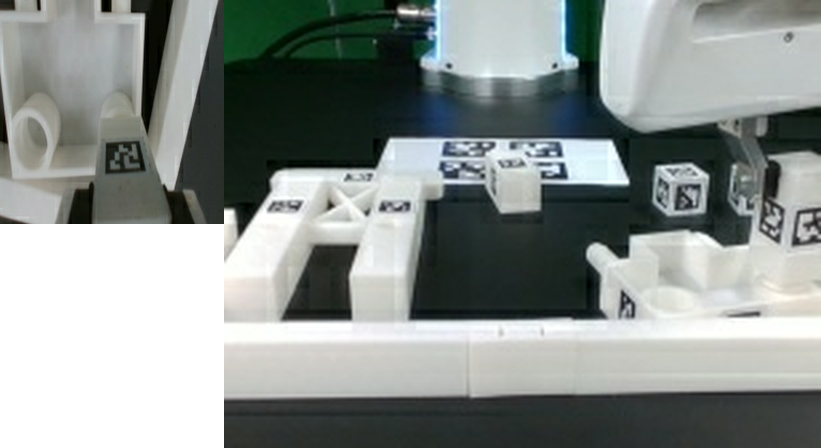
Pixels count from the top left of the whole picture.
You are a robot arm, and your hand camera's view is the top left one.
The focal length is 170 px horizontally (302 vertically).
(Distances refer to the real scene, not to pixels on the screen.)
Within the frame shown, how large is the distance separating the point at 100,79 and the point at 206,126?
10.7 centimetres

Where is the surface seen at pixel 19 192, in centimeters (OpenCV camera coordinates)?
(-7.2, 3.5, 13.5)

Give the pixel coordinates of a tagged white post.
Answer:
(126, 154)

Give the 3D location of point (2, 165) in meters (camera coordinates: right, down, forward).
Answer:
(-0.088, 0.024, 0.139)

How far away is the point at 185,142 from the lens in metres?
0.17

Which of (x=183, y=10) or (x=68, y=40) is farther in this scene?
(x=68, y=40)

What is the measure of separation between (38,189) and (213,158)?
0.545 ft

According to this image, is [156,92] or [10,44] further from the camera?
[156,92]

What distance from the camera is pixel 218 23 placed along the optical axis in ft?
0.48

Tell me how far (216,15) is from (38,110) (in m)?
0.15

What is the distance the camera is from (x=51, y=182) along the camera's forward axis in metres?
0.14

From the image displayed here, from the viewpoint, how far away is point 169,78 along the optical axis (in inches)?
5.12

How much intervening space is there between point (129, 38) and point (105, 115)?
43mm

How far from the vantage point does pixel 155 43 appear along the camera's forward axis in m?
0.15

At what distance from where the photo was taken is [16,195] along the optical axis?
0.443ft

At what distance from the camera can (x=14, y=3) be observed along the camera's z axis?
0.448 ft

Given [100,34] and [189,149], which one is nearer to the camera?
[100,34]

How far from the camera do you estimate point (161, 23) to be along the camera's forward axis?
0.14 metres
